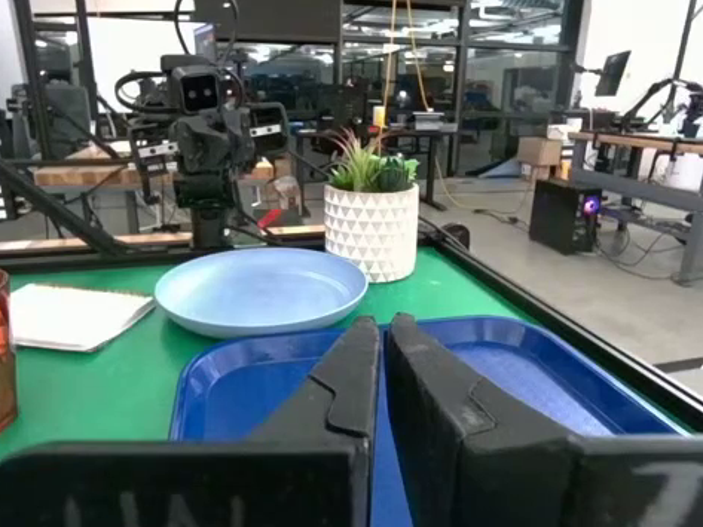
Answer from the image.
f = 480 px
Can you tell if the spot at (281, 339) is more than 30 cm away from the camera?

yes

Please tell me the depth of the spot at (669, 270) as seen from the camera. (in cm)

Roughly 312.0 cm from the viewpoint.

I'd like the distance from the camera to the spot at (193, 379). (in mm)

Close to 398 mm.

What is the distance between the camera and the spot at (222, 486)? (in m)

The depth is 0.034 m.

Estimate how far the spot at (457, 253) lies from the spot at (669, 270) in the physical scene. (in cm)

Around 302.3 cm.

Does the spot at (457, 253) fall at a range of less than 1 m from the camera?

yes

